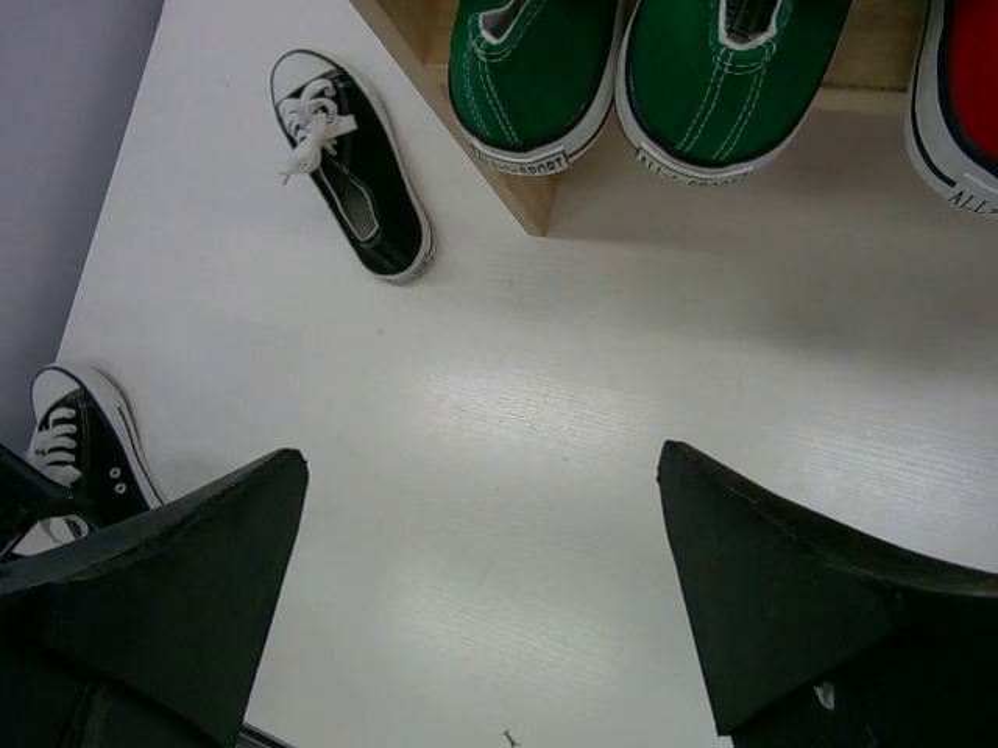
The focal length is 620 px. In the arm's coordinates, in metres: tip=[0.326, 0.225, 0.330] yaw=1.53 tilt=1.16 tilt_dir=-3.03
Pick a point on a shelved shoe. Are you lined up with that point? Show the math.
Shelved shoe: at (951, 128)
Spot straight below the gripper: (641, 511)
Gap right in the image ≈ 0.129 m
Gap up in the image ≈ 0.098 m
Image right, in the arm's axes = (cos(yaw), sin(yaw)) = (cos(1.53), sin(1.53)) = (0.041, 0.999)
Image up, in the arm's axes = (-sin(yaw), cos(yaw)) = (-0.999, 0.041)
Move = gap right × image right + gap up × image up = 0.129 × (0.041, 0.999) + 0.098 × (-0.999, 0.041) = (-0.093, 0.133) m
Target = tip + move = (0.326, 0.225) + (-0.093, 0.133) = (0.233, 0.358) m
Distance to move = √((-0.093)² + 0.133²) = 0.162 m
Lined up (within 0.02 m)? 0.162 ≥ 0.02, so no
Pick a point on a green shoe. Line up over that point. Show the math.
Green shoe: at (719, 78)
Spot straight below the gripper: (641, 511)
Gap right in the image ≈ 0.064 m
Gap up in the image ≈ 0.101 m
Image right, in the arm's axes = (cos(yaw), sin(yaw)) = (cos(1.53), sin(1.53)) = (0.041, 0.999)
Image up, in the arm's axes = (-sin(yaw), cos(yaw)) = (-0.999, 0.041)
Move = gap right × image right + gap up × image up = 0.064 × (0.041, 0.999) + 0.101 × (-0.999, 0.041) = (-0.098, 0.068) m
Target = tip + move = (0.326, 0.225) + (-0.098, 0.068) = (0.228, 0.293) m
Distance to move = √((-0.098)² + 0.068²) = 0.119 m
Lined up before moving (within 0.02 m)? 0.119 ≥ 0.02, so no
